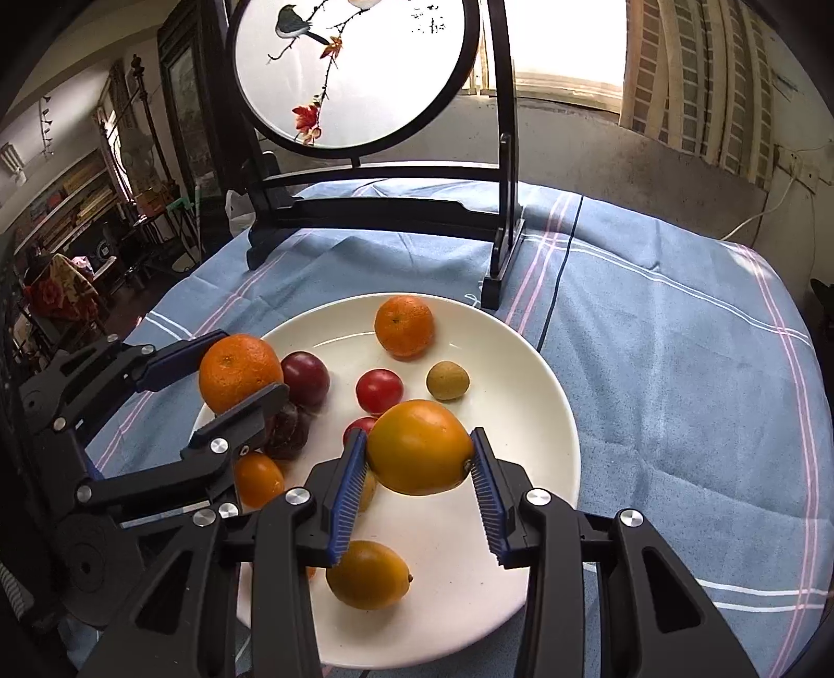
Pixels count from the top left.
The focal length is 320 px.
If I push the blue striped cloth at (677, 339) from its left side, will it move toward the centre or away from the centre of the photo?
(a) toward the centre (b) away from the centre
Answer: (b)
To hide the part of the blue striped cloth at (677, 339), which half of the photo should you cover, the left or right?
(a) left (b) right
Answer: (b)
